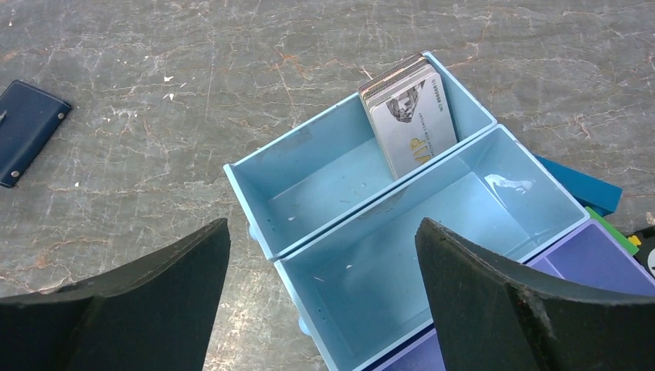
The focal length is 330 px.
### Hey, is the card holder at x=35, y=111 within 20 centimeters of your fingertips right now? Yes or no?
no

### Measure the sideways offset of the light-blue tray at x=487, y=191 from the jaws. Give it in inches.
5.1 inches to the right.

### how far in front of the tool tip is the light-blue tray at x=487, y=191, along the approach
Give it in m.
Around 0.083 meters forward.

